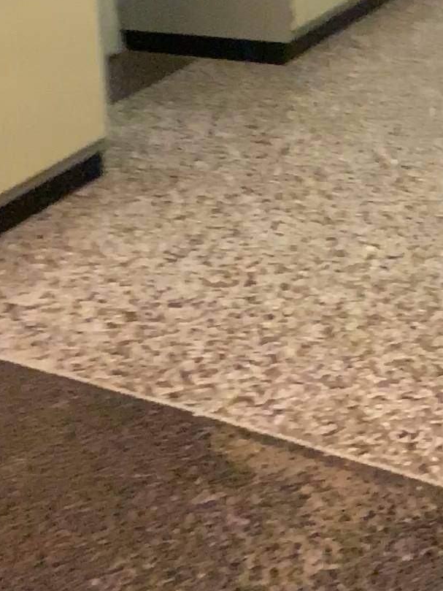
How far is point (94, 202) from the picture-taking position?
11.8 ft

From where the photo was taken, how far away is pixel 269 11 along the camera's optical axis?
4.70 metres

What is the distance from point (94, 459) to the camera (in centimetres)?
243

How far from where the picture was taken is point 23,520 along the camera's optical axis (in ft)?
7.47

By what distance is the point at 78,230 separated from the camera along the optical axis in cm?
341

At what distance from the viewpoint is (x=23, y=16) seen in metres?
3.24

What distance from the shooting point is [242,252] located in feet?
10.7

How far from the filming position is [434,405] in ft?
8.44

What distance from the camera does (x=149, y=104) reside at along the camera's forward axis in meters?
4.41

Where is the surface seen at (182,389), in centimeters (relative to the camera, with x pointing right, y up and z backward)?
(-9, -21, -267)

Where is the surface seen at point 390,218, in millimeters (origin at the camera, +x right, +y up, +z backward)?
(497, 222, -3425)

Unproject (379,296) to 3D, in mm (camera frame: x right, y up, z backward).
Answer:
(407, -2, -3016)
